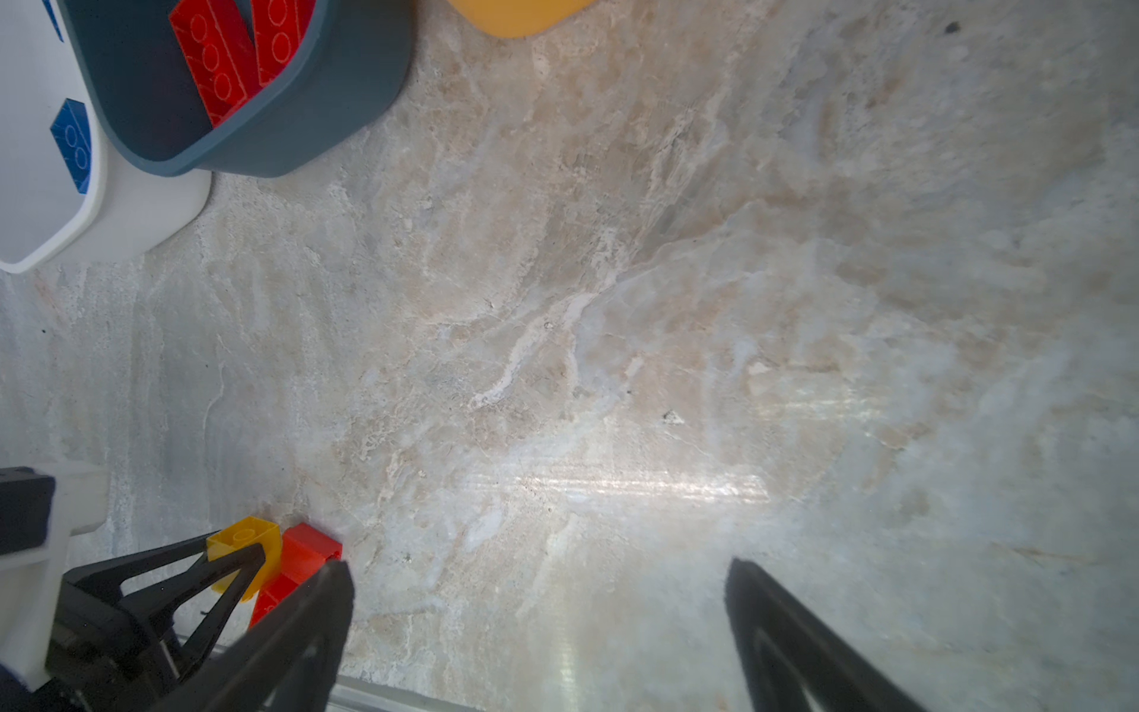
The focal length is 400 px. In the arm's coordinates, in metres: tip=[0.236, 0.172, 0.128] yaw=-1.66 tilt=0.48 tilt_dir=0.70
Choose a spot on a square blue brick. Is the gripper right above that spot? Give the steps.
Square blue brick: at (69, 127)
Where the gripper would land: (617, 431)
Gap right in the image ~ -0.373 m
Gap up in the image ~ 0.172 m
Image right, in the arm's axes = (cos(yaw), sin(yaw)) = (cos(-1.66), sin(-1.66)) = (-0.089, -0.996)
Image up, in the arm's axes = (-sin(yaw), cos(yaw)) = (0.996, -0.089)
Move = gap right * image right + gap up * image up = -0.373 * (-0.089, -0.996) + 0.172 * (0.996, -0.089) = (0.205, 0.356) m
Goal = tip + move = (0.236, 0.172) + (0.205, 0.356) = (0.441, 0.528) m
Distance to move = sqrt(0.205**2 + 0.356**2) = 0.411 m
Lined up (within 0.02 m)? 0.411 >= 0.02, so no
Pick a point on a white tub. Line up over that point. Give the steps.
White tub: at (104, 226)
Where the gripper would land: (617, 431)
Gap right in the image ~ -0.288 m
Gap up in the image ~ 0.102 m
Image right, in the arm's axes = (cos(yaw), sin(yaw)) = (cos(-1.66), sin(-1.66)) = (-0.089, -0.996)
Image up, in the arm's axes = (-sin(yaw), cos(yaw)) = (0.996, -0.089)
Move = gap right * image right + gap up * image up = -0.288 * (-0.089, -0.996) + 0.102 * (0.996, -0.089) = (0.127, 0.278) m
Goal = tip + move = (0.236, 0.172) + (0.127, 0.278) = (0.363, 0.450) m
Distance to move = sqrt(0.127**2 + 0.278**2) = 0.306 m
Lined up before moving (within 0.02 m)? 0.306 >= 0.02, so no
